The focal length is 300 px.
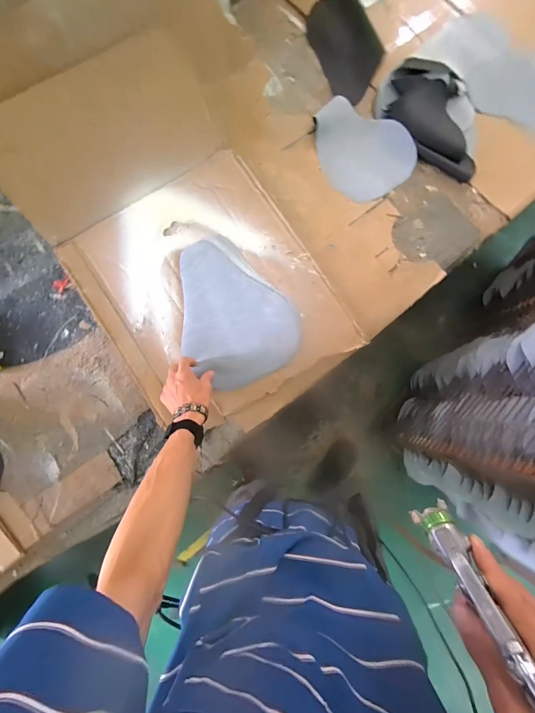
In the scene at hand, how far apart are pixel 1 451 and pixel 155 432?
30.2cm

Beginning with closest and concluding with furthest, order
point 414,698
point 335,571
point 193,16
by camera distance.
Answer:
1. point 414,698
2. point 335,571
3. point 193,16

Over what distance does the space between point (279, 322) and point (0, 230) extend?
2.161 feet

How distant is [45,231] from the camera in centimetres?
66.7

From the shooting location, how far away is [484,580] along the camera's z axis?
24.6 cm

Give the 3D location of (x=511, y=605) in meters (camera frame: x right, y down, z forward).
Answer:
(0.183, 0.187, 0.228)

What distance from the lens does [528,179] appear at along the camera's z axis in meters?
0.843

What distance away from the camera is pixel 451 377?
1047 millimetres

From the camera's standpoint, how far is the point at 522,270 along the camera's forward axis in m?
1.231

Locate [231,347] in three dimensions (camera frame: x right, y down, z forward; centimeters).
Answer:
(-7.8, -1.9, 66.7)

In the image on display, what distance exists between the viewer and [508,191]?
2.800 ft

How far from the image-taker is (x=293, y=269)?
0.694 meters

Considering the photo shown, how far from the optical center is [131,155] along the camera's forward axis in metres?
0.680

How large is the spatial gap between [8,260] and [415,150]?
99.8 centimetres

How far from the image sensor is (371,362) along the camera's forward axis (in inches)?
68.03

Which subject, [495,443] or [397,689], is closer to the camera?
[397,689]

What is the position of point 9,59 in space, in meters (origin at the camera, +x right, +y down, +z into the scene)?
(-0.468, -0.539, 0.552)

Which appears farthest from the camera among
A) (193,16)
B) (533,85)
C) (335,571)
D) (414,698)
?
(533,85)

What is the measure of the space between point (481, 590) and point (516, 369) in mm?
742

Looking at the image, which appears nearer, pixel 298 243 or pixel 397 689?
pixel 397 689

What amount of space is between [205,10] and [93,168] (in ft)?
1.257

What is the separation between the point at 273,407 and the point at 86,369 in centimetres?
41.8
